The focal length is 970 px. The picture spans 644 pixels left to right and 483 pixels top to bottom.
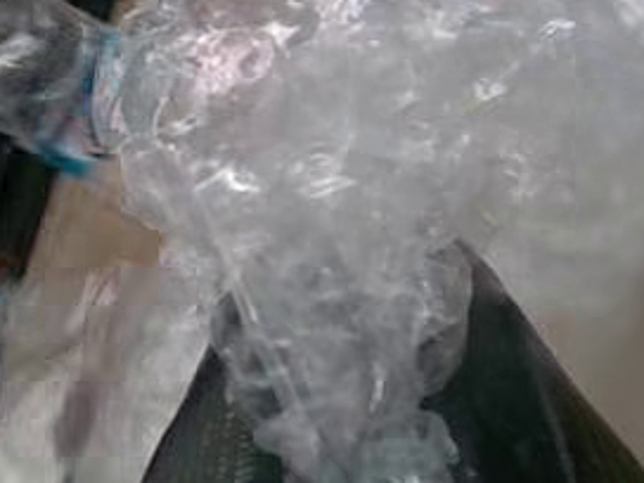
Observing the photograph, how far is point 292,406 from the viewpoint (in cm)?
6.4

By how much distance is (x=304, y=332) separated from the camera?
2.63 inches

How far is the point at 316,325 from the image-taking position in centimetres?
6.7

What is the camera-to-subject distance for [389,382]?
0.215 ft

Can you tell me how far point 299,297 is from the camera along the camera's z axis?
0.224 ft

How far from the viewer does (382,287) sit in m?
0.069

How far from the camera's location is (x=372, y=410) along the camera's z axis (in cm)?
6.4
